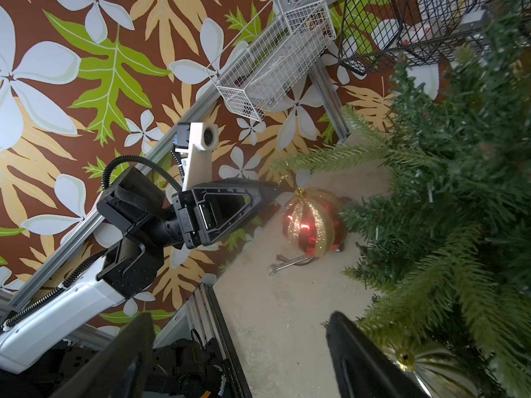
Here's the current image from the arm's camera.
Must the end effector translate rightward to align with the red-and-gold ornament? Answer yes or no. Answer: yes
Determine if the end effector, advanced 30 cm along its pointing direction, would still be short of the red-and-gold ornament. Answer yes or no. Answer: no
